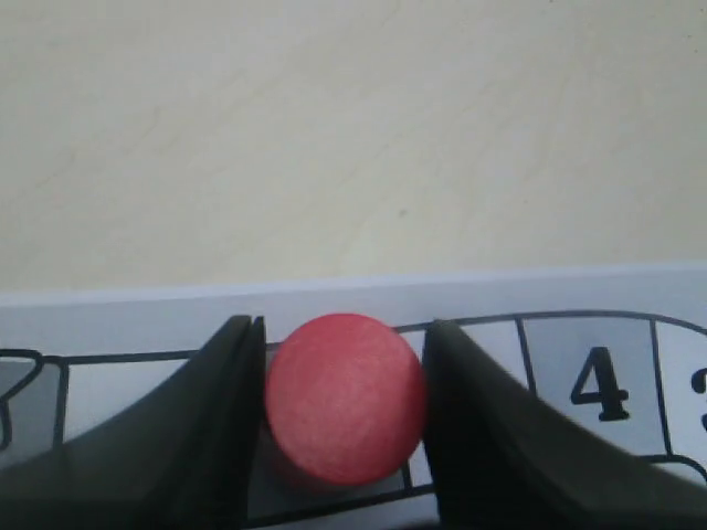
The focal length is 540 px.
the spot at pixel x=472, y=82 camera depth = 21.7 cm.
the spot at pixel x=541, y=21 depth value = 23.8 cm.
depth to the spot at pixel x=444, y=257 = 18.1 cm.
camera depth of the spot at pixel x=243, y=286 = 16.6 cm.
